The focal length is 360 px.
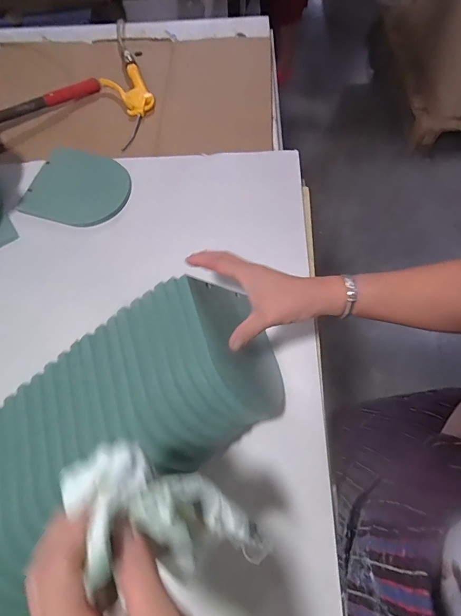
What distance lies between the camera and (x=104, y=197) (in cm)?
63.7

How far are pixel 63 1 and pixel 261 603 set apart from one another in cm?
231.4

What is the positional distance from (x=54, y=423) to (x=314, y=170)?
75.38 inches

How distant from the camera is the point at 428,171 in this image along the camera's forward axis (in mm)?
1891

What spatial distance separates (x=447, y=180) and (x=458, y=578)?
2.125 metres

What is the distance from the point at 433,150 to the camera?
1861mm

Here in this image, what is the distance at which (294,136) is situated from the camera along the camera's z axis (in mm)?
1973

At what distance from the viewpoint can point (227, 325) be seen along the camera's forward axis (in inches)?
17.03

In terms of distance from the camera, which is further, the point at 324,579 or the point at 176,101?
the point at 176,101

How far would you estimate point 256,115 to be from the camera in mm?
745

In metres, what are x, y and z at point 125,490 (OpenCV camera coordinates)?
(-0.063, 0.110, 0.219)

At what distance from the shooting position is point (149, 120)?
731 millimetres

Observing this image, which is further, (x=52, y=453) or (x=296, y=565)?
(x=296, y=565)

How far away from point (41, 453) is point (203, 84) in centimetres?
71.7

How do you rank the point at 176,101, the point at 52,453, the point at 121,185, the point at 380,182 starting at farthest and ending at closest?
the point at 380,182, the point at 176,101, the point at 121,185, the point at 52,453

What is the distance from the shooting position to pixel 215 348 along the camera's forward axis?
1.306ft

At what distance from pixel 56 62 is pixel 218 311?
31.86 inches

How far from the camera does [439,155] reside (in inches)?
73.21

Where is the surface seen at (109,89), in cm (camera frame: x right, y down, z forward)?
(-25.3, -45.6, 76.0)

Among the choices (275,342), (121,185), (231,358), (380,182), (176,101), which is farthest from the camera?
(380,182)

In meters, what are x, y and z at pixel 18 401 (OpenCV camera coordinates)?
(-0.215, 0.095, 0.369)

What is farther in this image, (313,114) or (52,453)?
(313,114)

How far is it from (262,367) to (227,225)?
1.134 ft
